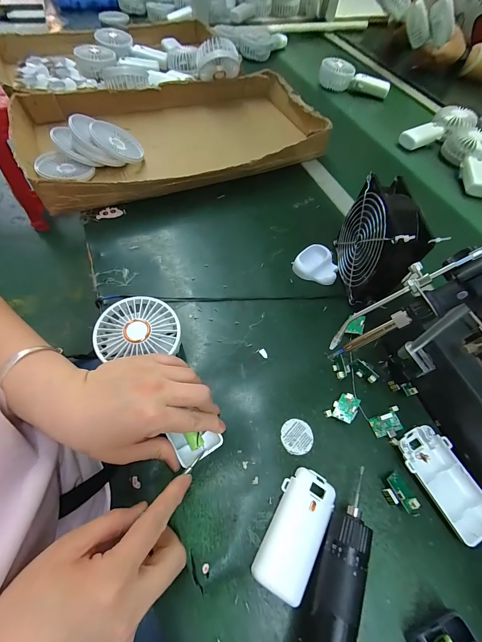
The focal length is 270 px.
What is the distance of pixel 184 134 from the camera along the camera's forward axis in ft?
1.82

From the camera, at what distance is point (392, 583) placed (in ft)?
0.76

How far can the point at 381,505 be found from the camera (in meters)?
0.26

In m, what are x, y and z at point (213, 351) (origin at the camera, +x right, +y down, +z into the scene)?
(-0.034, 0.037, 0.330)

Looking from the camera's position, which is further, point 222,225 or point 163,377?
point 222,225

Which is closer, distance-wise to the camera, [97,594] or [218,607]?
[97,594]

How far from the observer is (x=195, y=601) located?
21.3 cm

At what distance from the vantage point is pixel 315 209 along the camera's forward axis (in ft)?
1.56

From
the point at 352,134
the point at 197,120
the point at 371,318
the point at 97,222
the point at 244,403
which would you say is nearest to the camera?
the point at 244,403

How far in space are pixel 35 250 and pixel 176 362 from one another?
1.50 m

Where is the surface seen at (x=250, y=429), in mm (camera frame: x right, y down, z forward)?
(10, 113, 286)

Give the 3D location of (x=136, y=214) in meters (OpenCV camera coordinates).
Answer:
(-0.172, -0.176, 0.451)

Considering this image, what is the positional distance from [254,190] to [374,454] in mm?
443

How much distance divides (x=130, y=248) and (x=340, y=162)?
716 millimetres

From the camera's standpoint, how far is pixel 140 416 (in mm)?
220

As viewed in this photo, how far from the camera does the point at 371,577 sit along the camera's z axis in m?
0.23

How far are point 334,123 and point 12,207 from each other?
1.66 meters

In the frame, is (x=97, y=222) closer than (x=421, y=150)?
Yes

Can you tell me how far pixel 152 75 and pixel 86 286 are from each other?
860 mm

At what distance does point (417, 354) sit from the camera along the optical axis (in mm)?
287

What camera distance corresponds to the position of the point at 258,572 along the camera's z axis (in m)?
0.22

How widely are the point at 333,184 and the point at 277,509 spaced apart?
0.51 meters

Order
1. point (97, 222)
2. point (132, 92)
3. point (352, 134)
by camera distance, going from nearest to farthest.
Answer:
point (97, 222) < point (132, 92) < point (352, 134)
